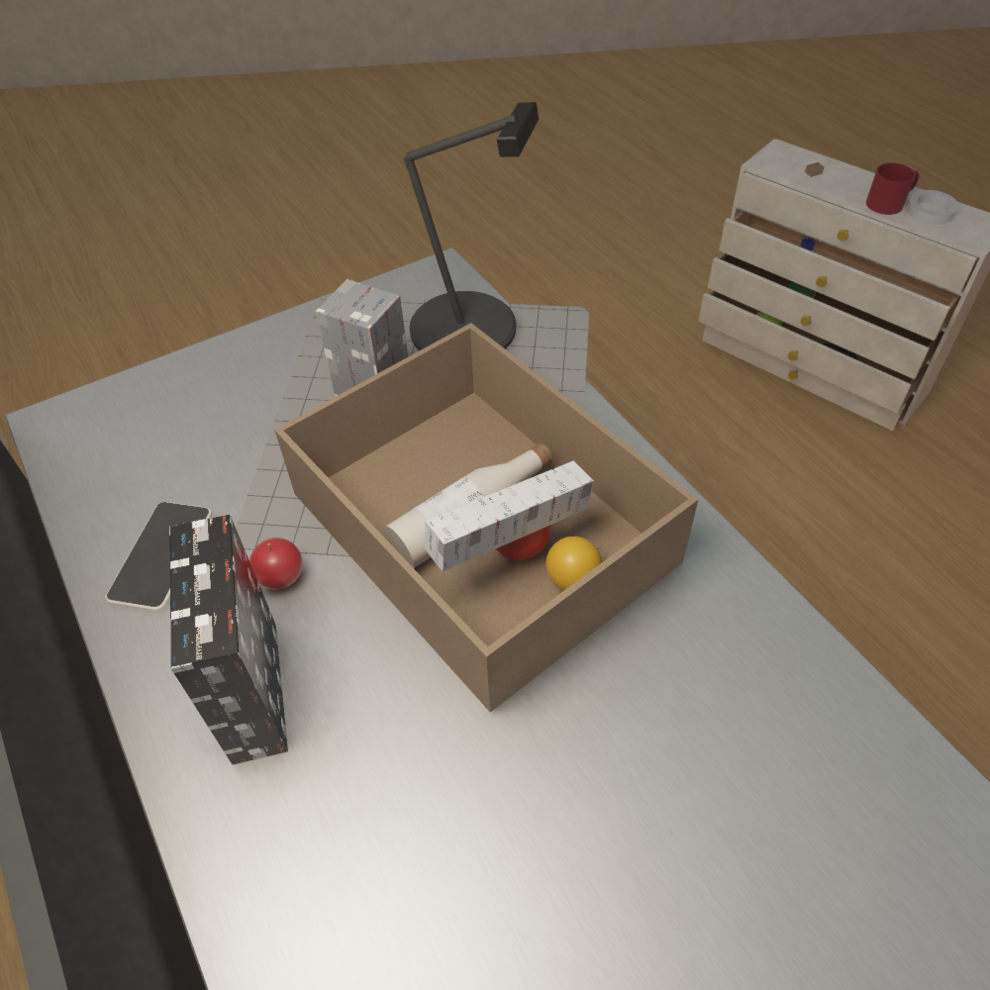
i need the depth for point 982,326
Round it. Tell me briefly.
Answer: Around 2.7 meters.
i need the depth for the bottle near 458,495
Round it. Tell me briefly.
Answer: Around 1.0 meters.
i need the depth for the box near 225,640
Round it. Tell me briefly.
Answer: Around 0.8 meters.
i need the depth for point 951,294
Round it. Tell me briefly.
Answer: Around 2.2 meters.
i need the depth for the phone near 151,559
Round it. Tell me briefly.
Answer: Around 1.1 meters.
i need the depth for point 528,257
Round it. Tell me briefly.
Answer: Around 3.0 meters.
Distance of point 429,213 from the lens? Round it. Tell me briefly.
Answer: Depth: 1.2 meters.
